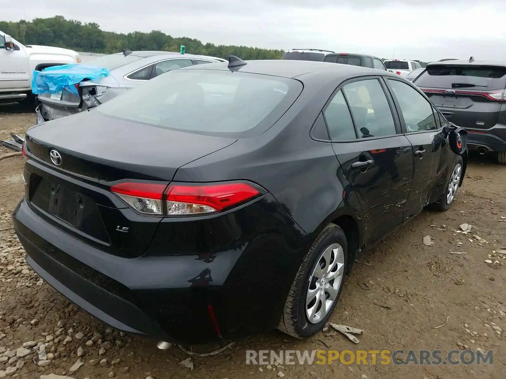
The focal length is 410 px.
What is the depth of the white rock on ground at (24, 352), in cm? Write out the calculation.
Edge pixels: (16, 356), (30, 349)
True span: about 8.3 cm
Apparent span = sqrt((30 - 16)^2 + (356 - 349)^2) = 16 px
Depth = focal length * true span / apparent span = 410 * 8.3 / 16 = 212.7 cm
